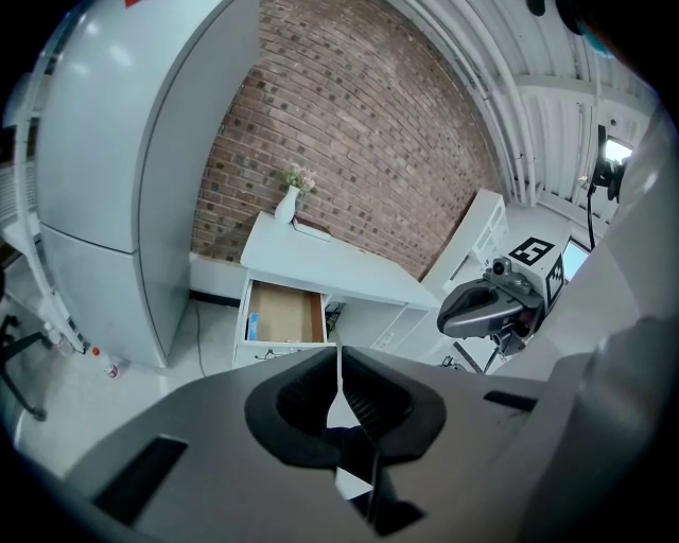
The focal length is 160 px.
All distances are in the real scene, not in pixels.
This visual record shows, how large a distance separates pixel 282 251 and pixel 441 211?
1686mm

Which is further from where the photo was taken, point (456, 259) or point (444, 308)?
point (456, 259)

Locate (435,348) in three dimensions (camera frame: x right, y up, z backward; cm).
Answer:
(119.1, -96.3, -169.3)

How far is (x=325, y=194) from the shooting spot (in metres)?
1.012

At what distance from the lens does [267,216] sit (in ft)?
2.835

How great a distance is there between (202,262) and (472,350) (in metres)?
3.711

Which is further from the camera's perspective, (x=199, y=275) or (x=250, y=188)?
(x=199, y=275)

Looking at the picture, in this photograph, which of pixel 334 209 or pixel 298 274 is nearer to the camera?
pixel 298 274

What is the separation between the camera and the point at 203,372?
64.8 cm

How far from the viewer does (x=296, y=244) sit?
28.90 inches

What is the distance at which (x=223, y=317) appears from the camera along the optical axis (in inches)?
40.54

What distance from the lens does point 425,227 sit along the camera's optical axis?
1.527m

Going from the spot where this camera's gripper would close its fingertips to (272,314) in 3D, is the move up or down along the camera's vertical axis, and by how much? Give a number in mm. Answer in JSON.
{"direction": "down", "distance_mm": 130}

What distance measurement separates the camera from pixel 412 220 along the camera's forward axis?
1403 mm

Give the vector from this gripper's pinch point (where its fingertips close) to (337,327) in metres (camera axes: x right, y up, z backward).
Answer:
(-0.018, -0.506, -1.420)

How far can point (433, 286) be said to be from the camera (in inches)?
70.94

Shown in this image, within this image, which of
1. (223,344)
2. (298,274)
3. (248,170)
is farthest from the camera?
(223,344)

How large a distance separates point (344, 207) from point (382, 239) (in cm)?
48.9

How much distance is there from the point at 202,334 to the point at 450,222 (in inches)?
100.71

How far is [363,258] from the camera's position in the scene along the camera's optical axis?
1.138 metres

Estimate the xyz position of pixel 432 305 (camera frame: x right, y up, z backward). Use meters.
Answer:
(0.664, -0.253, -1.034)

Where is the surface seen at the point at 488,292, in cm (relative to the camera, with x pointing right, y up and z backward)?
(22.5, -3.3, -18.9)

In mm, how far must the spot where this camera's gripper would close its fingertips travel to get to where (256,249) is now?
505

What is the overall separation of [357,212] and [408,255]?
0.840 m

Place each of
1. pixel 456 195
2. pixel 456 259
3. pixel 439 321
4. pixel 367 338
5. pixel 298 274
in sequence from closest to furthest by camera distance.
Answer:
pixel 439 321 < pixel 298 274 < pixel 367 338 < pixel 456 195 < pixel 456 259

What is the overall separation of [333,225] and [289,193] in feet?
1.377

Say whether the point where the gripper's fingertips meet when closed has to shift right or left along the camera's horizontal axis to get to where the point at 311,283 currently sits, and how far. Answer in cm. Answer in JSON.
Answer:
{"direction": "left", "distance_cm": 10.5}
